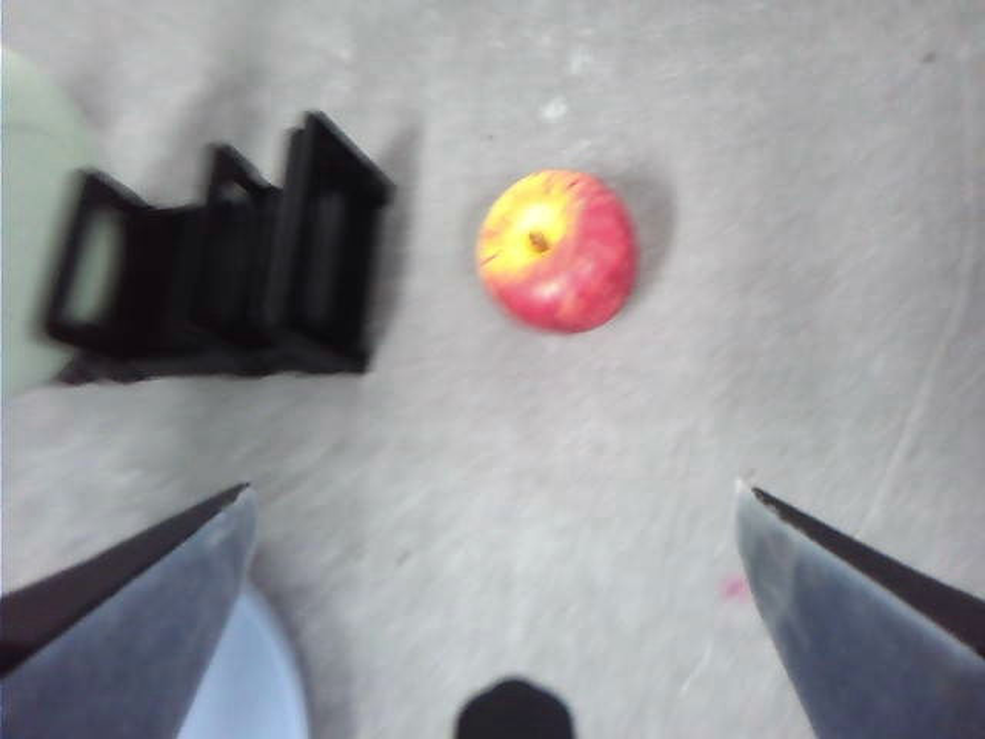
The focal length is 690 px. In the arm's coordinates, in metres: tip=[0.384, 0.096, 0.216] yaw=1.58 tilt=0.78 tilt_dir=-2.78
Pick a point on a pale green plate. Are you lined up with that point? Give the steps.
Pale green plate: pixel (23, 231)
Spot straight below the gripper: (644, 572)
Gap right in the picture ≈ -0.309 m
Gap up in the picture ≈ 0.176 m
Picture right, in the arm's axes = (cos(yaw), sin(yaw)) = (cos(1.58), sin(1.58)) = (-0.009, 1.000)
Picture up, in the arm's axes = (-sin(yaw), cos(yaw)) = (-1.000, -0.009)
Move = gap right × picture right + gap up × picture up = -0.309 × (-0.009, 1.000) + 0.176 × (-1.000, -0.009) = (-0.173, -0.311) m
New position = tip + move = (0.384, 0.096) + (-0.173, -0.311) = (0.211, -0.215) m
Distance to move = √((-0.173)² + (-0.311)²) = 0.356 m
Lined up (within 0.02 m)? 0.356 ≥ 0.02, so no
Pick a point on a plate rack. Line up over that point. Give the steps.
Plate rack: pixel (231, 262)
Spot straight below the gripper: (644, 572)
Gap right in the picture ≈ -0.221 m
Gap up in the picture ≈ 0.174 m
Picture right, in the arm's axes = (cos(yaw), sin(yaw)) = (cos(1.58), sin(1.58)) = (-0.009, 1.000)
Picture up, in the arm's axes = (-sin(yaw), cos(yaw)) = (-1.000, -0.009)
Move = gap right × picture right + gap up × picture up = -0.221 × (-0.009, 1.000) + 0.174 × (-1.000, -0.009) = (-0.172, -0.223) m
New position = tip + move = (0.384, 0.096) + (-0.172, -0.223) = (0.212, -0.127) m
Distance to move = √((-0.172)² + (-0.223)²) = 0.282 m
Lined up to begin with (within 0.02 m)? 0.282 ≥ 0.02, so no
